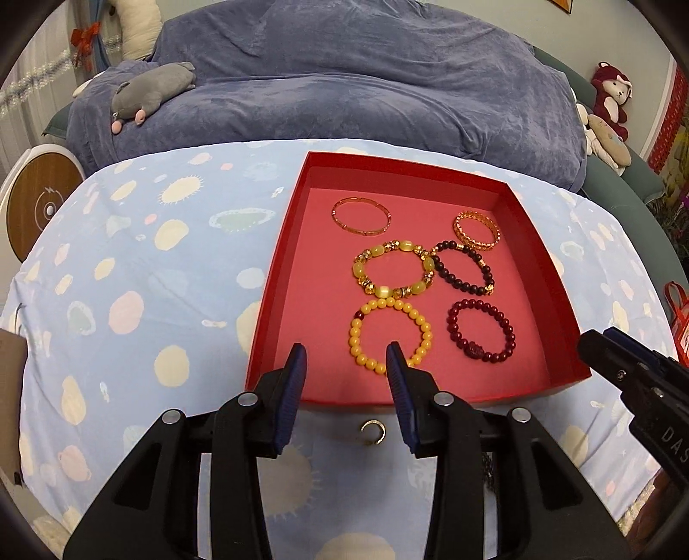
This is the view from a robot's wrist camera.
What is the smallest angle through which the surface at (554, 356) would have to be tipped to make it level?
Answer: 89°
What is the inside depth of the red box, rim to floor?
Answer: 4.4 centimetres
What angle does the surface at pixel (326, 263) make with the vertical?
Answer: 89°
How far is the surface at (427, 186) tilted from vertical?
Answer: 4°
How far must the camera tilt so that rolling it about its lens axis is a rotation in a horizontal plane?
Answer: 36°
